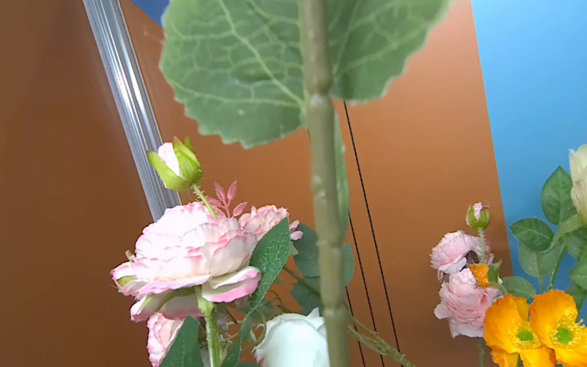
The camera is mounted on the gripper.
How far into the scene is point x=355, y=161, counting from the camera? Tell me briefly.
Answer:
Point x=355, y=161 lies at roughly 65.9 centimeters from the camera.
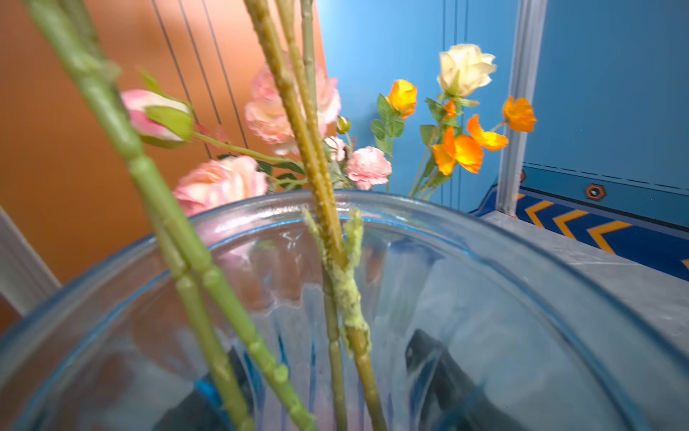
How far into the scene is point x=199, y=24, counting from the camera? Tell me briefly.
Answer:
Point x=199, y=24 lies at roughly 41.5 centimeters from the camera.
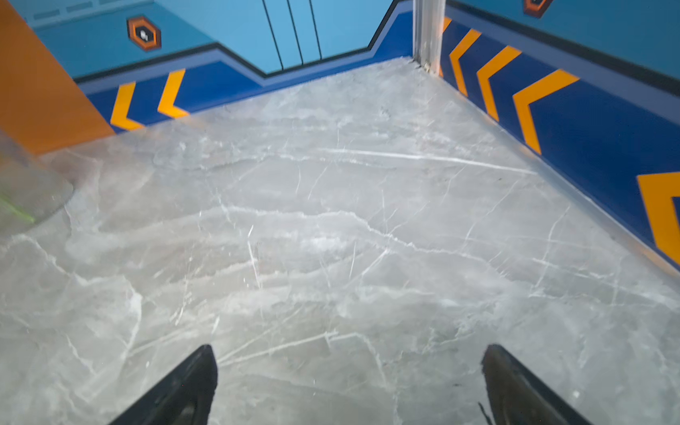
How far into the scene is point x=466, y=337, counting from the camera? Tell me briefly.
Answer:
Point x=466, y=337 lies at roughly 17.3 centimeters from the camera.
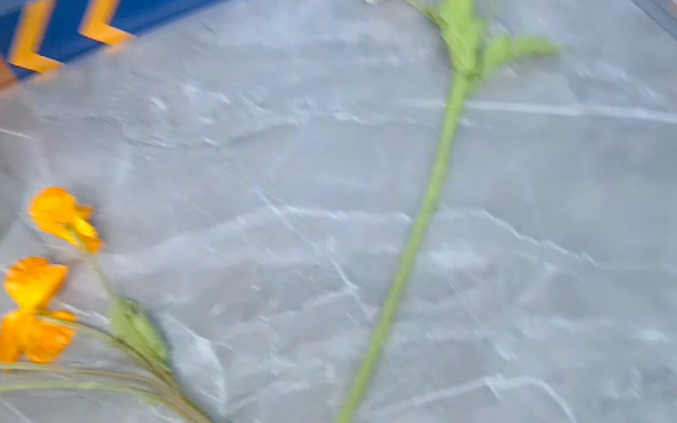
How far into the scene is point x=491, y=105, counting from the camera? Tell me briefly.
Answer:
Point x=491, y=105 lies at roughly 43.0 centimeters from the camera.
